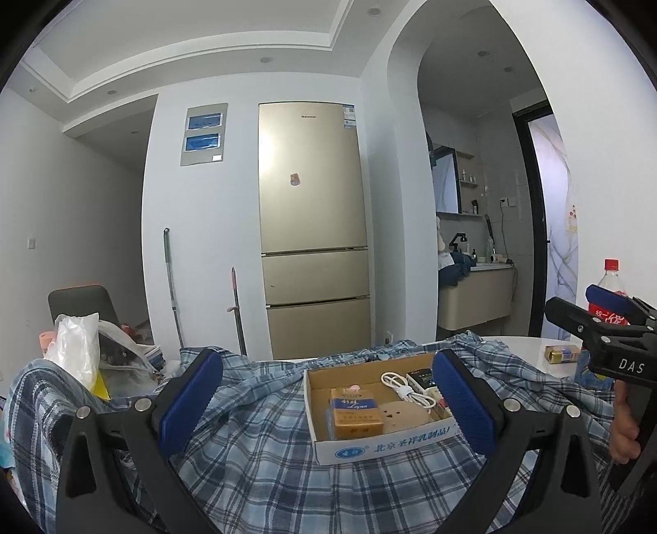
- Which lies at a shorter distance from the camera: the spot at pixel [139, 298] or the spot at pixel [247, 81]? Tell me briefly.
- Closer: the spot at pixel [247, 81]
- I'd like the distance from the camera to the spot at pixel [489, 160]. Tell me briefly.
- Looks like 1.85 m.
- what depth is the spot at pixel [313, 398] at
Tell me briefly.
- The depth is 0.36 m.
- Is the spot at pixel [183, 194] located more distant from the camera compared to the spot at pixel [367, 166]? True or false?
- False
